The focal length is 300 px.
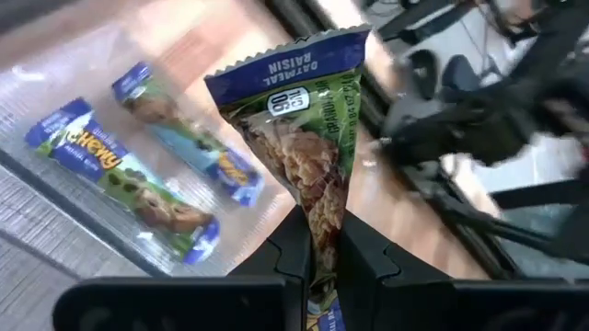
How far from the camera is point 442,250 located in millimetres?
453

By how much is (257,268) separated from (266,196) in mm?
215

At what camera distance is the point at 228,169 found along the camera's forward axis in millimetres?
233

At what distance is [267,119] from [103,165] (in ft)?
0.51

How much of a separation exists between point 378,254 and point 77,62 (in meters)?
0.24

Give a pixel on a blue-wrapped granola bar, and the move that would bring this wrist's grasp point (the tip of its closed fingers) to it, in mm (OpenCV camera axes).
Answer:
(299, 138), offset (-9, -27, -27)

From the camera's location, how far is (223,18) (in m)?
0.30

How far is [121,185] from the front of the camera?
0.625 feet

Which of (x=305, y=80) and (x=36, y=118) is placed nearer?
(x=305, y=80)

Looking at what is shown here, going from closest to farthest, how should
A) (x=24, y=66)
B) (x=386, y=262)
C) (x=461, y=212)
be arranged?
(x=386, y=262)
(x=24, y=66)
(x=461, y=212)

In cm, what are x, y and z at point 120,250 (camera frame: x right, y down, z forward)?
(-11.6, 5.4, 19.4)

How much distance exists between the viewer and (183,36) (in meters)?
0.27

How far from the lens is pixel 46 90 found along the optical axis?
191 mm

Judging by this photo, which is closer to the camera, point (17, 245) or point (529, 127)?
point (17, 245)

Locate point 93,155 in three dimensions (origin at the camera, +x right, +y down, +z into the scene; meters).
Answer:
(-0.127, -0.008, 0.185)

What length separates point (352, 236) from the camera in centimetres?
7.8

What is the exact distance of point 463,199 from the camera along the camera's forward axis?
0.48 meters

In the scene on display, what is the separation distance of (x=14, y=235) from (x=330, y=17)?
38.4 centimetres
